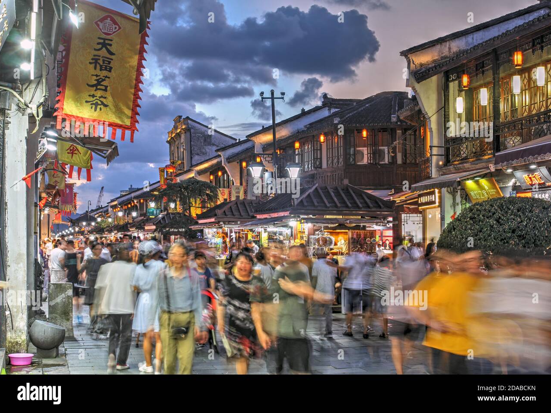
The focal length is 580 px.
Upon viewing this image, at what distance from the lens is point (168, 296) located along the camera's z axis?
7503 mm

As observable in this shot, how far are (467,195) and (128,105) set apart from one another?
13972 millimetres

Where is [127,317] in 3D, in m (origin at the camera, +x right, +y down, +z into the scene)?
(-2.40, 1.80, 9.42)

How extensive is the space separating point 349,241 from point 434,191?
13.4 ft

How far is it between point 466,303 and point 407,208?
2088 centimetres

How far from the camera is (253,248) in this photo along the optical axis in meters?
21.5

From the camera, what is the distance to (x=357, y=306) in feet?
43.2

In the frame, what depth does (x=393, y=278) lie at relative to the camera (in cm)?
1190

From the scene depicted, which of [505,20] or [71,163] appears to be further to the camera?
[505,20]

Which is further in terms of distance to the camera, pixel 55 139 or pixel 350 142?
pixel 350 142

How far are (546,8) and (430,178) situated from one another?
7777 mm

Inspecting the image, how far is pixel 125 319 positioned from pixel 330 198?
10.0 metres

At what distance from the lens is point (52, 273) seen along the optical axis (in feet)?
49.4

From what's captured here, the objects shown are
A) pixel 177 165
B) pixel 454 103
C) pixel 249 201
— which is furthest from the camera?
pixel 177 165

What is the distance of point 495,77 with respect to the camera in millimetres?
17737

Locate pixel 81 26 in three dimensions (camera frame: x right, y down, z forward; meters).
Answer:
(-3.15, -2.92, 9.43)

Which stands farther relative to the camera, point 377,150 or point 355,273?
point 377,150

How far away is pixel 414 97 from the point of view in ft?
84.8

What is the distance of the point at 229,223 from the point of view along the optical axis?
26.7 m

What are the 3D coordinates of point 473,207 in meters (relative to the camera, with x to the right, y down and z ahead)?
(3.83, 0.01, 11.25)

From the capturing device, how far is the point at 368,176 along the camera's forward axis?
3023 centimetres

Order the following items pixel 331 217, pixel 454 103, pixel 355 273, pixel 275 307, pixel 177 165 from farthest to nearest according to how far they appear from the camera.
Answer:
1. pixel 177 165
2. pixel 454 103
3. pixel 331 217
4. pixel 355 273
5. pixel 275 307

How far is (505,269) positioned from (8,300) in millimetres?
8141
